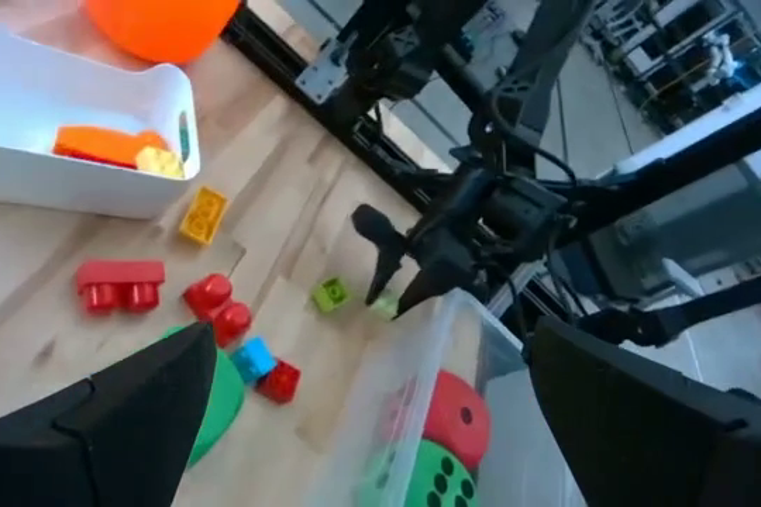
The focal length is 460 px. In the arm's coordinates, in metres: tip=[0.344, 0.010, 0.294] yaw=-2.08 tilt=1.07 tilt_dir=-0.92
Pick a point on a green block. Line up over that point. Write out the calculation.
Green block: at (330, 295)
Spot straight below the gripper: (90, 481)
Gap right in the image: about 0.192 m
Gap up in the image: about 0.202 m
Image right, in the arm's axes = (cos(yaw), sin(yaw)) = (cos(-2.08), sin(-2.08)) = (-0.487, -0.873)
Image up, in the arm's axes = (-sin(yaw), cos(yaw)) = (0.873, -0.487)
Move = gap right * image right + gap up * image up = 0.192 * (-0.487, -0.873) + 0.202 * (0.873, -0.487) = (0.083, -0.266) m
New position = tip + move = (0.344, 0.010) + (0.083, -0.266) = (0.427, -0.256) m
Length of the move = sqrt(0.083^2 + (-0.266)^2) = 0.279 m
Lined up already (within 0.02 m)? 0.279 >= 0.02, so no
